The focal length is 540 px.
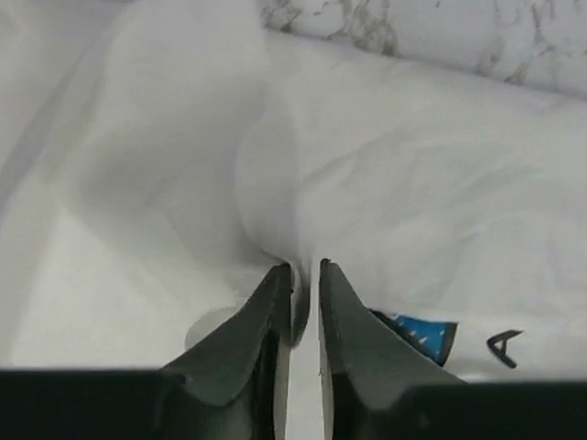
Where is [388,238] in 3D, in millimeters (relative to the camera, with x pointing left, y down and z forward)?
(-47, 9, 269)

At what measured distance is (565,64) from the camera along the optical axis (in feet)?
0.846

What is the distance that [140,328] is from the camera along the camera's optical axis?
24.0 cm

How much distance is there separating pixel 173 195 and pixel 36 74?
0.289 feet

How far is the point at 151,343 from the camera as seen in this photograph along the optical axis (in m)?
0.243

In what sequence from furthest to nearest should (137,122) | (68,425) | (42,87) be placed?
(42,87) → (137,122) → (68,425)

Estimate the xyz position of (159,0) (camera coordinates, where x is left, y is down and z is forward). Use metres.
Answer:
(0.055, -0.090, 0.223)

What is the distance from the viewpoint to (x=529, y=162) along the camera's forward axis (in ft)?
0.876

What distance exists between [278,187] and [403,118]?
2.67 inches

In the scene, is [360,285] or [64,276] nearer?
[64,276]

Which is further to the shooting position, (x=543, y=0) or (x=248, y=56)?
(x=543, y=0)

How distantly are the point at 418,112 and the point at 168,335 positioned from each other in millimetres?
154

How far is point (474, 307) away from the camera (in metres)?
0.281

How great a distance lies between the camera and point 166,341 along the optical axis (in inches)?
9.53

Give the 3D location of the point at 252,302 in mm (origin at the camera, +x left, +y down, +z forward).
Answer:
(8, 17, 113)

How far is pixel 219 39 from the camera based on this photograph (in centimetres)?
22.4

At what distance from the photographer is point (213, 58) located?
0.223 m

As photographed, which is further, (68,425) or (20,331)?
(20,331)

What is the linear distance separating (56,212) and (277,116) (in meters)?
0.104

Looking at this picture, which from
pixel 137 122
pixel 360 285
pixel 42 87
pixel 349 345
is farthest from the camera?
pixel 360 285

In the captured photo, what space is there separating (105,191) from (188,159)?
3.6 centimetres

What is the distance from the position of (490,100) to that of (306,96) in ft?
0.293

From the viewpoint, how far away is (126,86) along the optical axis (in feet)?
0.700
